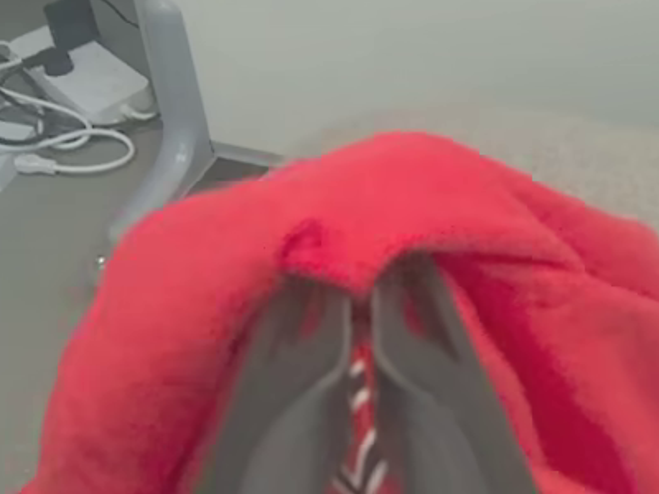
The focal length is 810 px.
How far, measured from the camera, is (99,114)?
0.942 m

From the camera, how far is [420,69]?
642 millimetres

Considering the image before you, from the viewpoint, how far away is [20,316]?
77.1cm

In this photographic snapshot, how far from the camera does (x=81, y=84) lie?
0.980 m

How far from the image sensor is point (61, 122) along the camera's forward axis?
948 mm

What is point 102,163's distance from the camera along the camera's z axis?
89.6 cm

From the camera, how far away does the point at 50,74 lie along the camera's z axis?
0.979 m

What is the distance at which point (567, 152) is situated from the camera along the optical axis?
374 millimetres
